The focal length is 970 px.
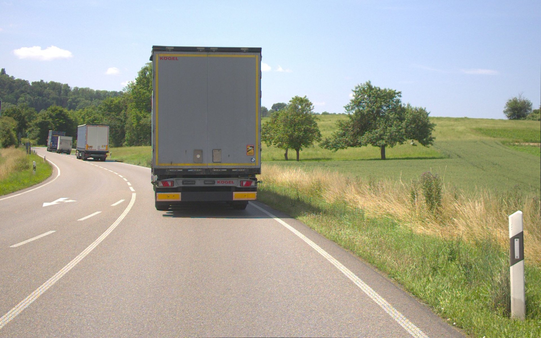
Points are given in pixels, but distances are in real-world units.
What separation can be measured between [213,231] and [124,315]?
9390mm

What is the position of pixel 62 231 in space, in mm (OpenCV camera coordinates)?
(-3952, 1251, 18538)

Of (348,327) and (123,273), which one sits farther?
(123,273)

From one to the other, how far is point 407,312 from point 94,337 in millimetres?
3044

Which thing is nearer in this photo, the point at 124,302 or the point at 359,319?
the point at 359,319

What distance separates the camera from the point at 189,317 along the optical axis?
9.01 m

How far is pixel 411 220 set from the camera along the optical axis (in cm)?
1890

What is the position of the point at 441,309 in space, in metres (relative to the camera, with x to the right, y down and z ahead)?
(1.70, 1.41, 9.50)

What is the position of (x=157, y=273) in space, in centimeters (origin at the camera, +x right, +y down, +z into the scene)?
(-139, 134, 1206)

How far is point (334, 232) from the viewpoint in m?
18.1

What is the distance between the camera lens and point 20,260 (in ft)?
44.8

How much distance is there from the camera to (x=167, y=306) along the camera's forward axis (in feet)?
31.6

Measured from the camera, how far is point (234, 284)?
439 inches

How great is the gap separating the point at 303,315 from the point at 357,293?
1513 millimetres

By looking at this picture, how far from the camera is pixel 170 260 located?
13719 mm

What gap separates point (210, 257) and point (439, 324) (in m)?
5.89

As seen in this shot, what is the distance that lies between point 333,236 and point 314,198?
987cm

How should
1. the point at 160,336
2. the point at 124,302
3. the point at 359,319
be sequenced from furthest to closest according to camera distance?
1. the point at 124,302
2. the point at 359,319
3. the point at 160,336

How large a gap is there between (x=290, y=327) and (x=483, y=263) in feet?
11.2

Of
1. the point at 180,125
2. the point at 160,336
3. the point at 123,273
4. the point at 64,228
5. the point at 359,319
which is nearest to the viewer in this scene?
the point at 160,336

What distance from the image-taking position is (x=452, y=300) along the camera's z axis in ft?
30.9

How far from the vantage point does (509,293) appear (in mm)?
8841

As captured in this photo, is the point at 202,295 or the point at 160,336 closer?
the point at 160,336
